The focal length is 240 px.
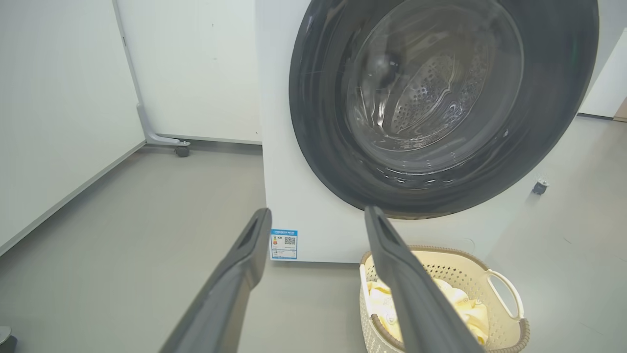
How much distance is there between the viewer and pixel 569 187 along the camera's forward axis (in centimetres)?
109.9

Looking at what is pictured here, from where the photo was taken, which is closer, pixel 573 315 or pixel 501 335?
pixel 501 335

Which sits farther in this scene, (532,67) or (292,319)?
(292,319)

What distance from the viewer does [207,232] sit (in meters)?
0.705

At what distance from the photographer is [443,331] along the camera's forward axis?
58 mm

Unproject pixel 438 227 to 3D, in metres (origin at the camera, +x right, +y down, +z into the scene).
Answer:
(0.286, 0.131, 0.553)

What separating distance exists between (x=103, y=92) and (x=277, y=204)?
2.608ft

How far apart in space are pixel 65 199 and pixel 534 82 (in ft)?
3.897

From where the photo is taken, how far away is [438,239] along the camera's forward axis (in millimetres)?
576

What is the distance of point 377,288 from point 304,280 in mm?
184

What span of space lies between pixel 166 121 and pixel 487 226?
3.939 ft

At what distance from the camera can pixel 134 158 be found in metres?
1.042

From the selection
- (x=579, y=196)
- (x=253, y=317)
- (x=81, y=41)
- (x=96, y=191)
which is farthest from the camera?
(x=579, y=196)

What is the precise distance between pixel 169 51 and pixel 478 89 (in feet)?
3.283

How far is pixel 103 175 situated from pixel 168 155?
26.6 cm

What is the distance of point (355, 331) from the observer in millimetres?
495

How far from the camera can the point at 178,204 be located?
802 millimetres

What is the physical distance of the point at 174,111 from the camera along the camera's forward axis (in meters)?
1.006

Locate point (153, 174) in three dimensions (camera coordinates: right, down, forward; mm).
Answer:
(-641, 15, 948)

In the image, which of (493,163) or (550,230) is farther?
(550,230)

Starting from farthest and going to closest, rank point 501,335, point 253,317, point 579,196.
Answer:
1. point 579,196
2. point 253,317
3. point 501,335

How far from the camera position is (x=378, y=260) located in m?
0.088

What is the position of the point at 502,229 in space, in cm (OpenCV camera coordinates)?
(45.0, 14.2, 56.4)
